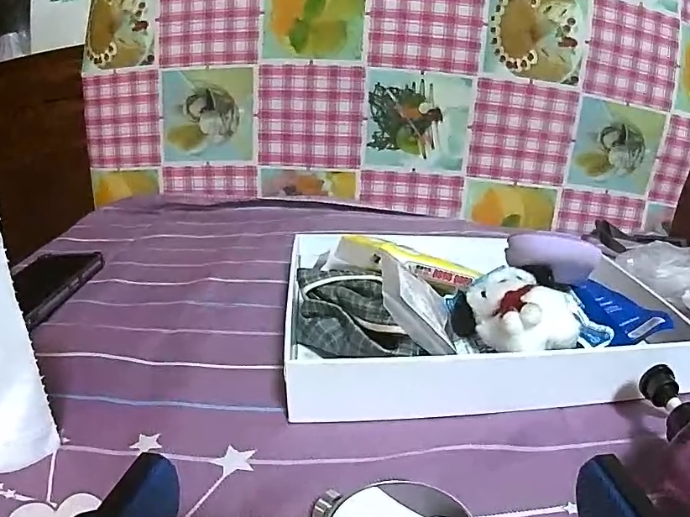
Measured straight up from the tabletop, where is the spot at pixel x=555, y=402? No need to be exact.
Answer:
Around 0 mm
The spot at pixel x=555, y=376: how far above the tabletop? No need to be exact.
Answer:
Around 23 mm
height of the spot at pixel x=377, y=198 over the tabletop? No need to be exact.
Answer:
Around 18 mm
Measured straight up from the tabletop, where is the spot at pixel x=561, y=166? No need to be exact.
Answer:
Around 77 mm
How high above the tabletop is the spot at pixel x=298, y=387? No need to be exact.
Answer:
Around 23 mm
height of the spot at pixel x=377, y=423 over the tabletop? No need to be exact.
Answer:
Around 0 mm
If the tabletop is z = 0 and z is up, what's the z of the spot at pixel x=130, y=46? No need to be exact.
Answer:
Around 212 mm
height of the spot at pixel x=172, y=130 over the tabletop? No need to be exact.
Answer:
Around 102 mm
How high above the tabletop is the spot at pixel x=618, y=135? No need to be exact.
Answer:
Around 127 mm
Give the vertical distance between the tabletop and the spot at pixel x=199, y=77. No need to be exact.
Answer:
Around 165 mm
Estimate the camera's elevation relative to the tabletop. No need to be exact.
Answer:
Around 172 mm
